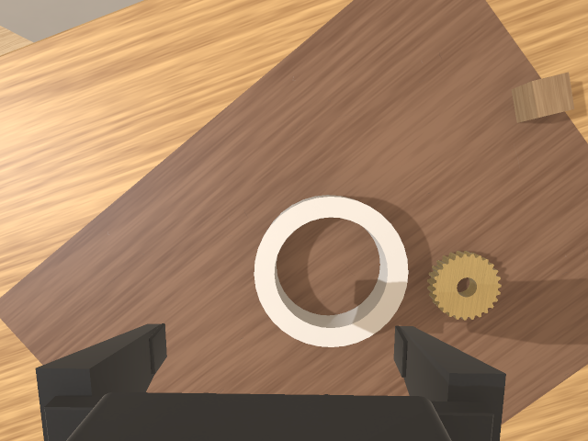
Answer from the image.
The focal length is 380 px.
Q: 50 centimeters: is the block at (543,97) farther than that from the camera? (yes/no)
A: no
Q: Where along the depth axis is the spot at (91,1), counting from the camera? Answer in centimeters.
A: 72.3 centimeters
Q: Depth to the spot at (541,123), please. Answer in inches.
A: 10.5 inches
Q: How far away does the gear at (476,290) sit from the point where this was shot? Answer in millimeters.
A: 269 millimeters
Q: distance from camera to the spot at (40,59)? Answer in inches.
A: 10.5 inches
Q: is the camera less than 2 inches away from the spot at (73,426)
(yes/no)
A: no
